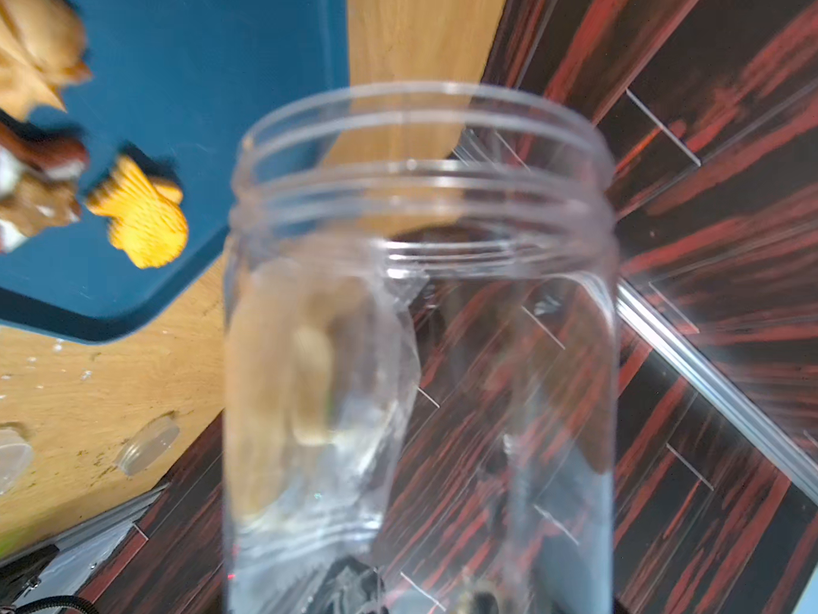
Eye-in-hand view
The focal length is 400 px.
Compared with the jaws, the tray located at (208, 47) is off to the left.
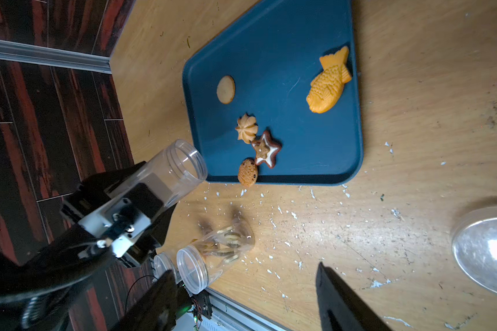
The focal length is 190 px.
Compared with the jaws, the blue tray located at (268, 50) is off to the right.
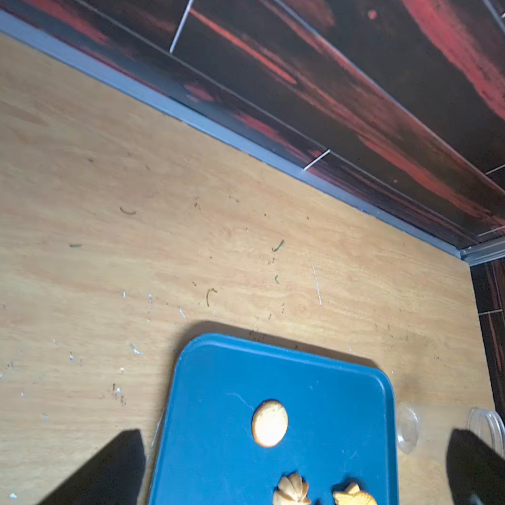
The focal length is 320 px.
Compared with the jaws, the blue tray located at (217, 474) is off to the left.
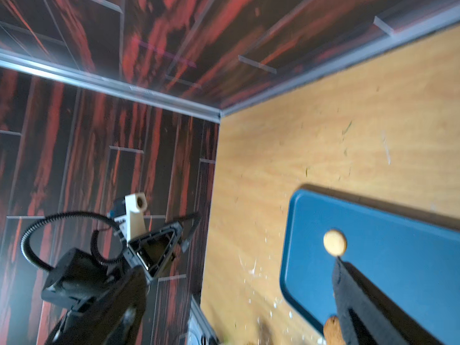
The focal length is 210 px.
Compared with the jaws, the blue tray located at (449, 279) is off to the right.
